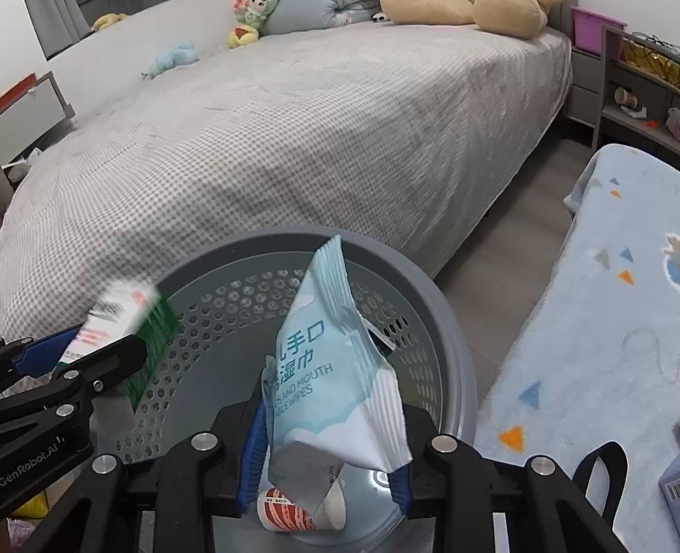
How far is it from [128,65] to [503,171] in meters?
1.620

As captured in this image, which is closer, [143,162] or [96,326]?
[96,326]

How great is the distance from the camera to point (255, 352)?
332 millimetres

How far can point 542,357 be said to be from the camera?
0.583ft

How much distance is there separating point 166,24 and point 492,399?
189.5 centimetres

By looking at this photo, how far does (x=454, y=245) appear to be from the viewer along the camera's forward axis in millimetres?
688

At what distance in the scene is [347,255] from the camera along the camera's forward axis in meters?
0.239

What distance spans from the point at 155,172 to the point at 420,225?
15.38 inches

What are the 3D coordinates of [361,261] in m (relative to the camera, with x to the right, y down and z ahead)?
(0.015, -0.010, 0.231)

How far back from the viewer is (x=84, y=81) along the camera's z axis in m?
0.992

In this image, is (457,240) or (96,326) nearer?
(96,326)

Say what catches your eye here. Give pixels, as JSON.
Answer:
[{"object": "blue patterned blanket", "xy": [654, 322]}, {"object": "red-and-white paper cup", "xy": [297, 512]}]

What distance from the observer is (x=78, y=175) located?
0.376 metres

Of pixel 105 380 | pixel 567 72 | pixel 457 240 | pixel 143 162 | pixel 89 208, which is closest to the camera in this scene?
pixel 105 380

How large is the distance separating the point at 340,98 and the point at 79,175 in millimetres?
384

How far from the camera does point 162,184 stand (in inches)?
10.95

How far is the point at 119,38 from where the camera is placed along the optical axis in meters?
1.023

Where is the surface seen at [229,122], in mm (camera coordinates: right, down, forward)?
(-122, -175, 339)
